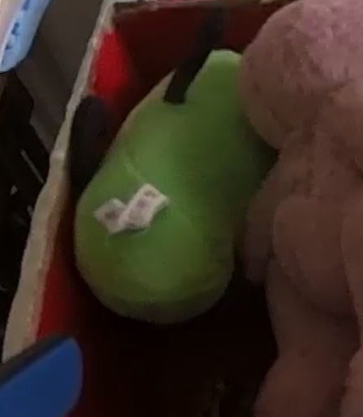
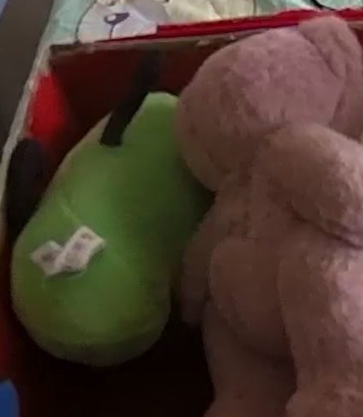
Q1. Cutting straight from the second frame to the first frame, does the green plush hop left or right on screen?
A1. Right

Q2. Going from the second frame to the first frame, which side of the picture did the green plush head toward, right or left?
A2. Right

